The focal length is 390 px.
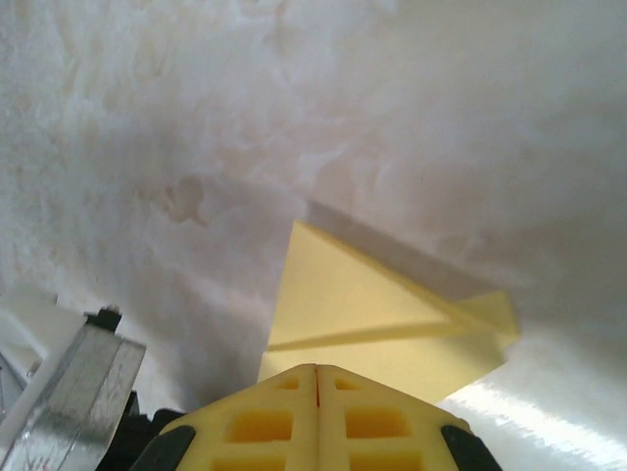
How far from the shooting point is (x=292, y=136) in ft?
0.523

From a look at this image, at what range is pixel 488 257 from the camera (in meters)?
0.114

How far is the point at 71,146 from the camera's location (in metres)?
0.326

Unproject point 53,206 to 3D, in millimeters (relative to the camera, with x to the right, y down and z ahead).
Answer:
(-255, -32, 373)

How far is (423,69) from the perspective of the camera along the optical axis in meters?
0.121

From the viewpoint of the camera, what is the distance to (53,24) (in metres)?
0.324

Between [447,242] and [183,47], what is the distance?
0.173m

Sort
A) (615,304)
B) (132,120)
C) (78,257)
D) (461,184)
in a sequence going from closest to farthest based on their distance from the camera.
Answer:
1. (615,304)
2. (461,184)
3. (132,120)
4. (78,257)

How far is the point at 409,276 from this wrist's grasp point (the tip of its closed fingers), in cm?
5.5

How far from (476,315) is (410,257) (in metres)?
0.027

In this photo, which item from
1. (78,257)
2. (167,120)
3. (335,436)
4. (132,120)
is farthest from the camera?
(78,257)

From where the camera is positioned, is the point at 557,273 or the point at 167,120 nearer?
the point at 557,273

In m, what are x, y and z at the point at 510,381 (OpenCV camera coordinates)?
(0.058, 0.042, 0.113)

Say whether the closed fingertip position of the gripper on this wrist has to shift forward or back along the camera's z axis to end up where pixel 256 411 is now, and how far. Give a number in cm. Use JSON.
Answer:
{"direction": "back", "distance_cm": 2.3}

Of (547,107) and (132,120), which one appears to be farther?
(132,120)

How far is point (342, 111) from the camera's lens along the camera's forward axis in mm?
142

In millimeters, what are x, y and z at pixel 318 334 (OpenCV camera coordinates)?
(2, 36, 148)

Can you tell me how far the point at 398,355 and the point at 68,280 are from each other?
35.8 centimetres

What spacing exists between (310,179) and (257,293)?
6.3 cm

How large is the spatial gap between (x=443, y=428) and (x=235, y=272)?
145 millimetres

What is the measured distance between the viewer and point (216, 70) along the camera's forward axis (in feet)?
0.616

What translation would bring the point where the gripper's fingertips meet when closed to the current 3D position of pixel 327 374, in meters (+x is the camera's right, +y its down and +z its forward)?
(0.002, -0.006, -0.009)

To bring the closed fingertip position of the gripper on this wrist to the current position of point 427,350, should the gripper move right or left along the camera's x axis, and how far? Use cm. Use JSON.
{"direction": "right", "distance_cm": 3.4}

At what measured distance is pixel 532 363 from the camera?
10.9 cm

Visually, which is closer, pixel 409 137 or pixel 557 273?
pixel 557 273

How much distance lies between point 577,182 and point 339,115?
0.263ft

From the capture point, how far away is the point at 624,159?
9.1 cm
